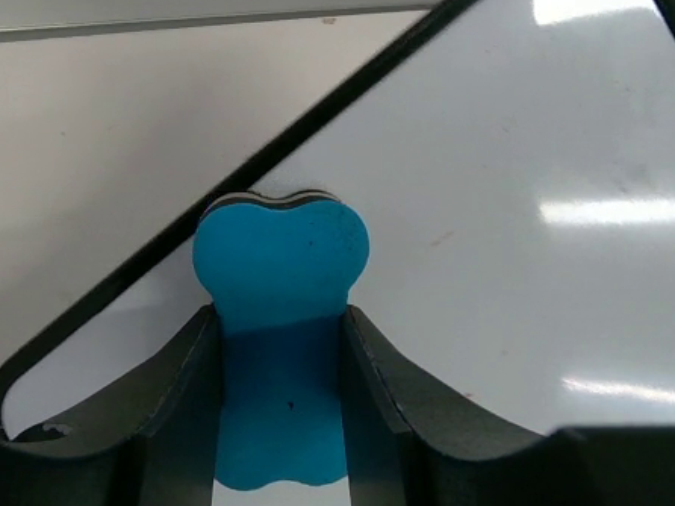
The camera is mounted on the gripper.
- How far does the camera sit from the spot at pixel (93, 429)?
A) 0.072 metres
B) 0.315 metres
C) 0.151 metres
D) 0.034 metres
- A) 0.072 metres
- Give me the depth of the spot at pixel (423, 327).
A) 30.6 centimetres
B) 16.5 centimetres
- B) 16.5 centimetres
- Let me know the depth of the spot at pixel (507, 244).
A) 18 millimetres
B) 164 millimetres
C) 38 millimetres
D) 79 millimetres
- B) 164 millimetres
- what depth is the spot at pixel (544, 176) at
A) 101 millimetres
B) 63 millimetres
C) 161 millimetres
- C) 161 millimetres
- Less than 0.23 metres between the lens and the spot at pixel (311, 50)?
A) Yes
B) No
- B) No
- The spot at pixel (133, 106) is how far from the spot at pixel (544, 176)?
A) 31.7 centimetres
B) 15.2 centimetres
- B) 15.2 centimetres
